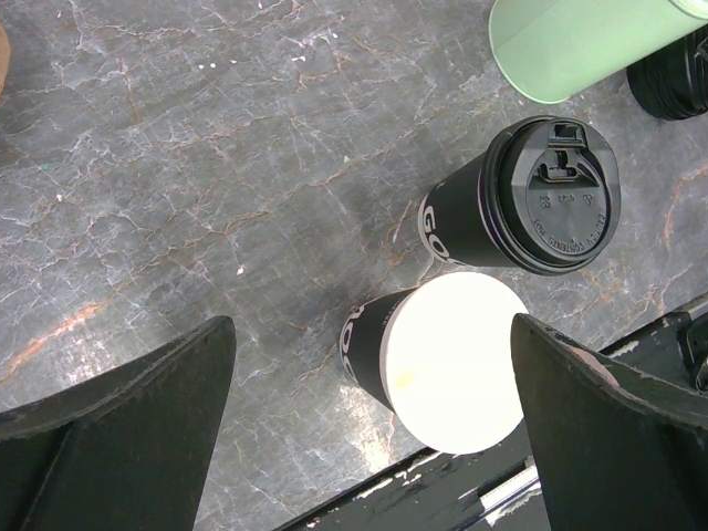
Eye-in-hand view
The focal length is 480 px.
(1) Estimate how far from the lens the pale green cup is. Give it in metres. Return JSON.
Solution: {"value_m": 0.340}
(2) distance camera the black lid seen at column 560, row 185
Give it in metres. Return JSON.
Solution: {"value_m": 0.257}
(3) Should the TCP slide left or right to align with the pale green cup? Return JSON.
Solution: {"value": "right"}
(4) Tell me whether the black lid seen at column 560, row 185 sits left of the fingers. Return JSON.
Solution: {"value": false}
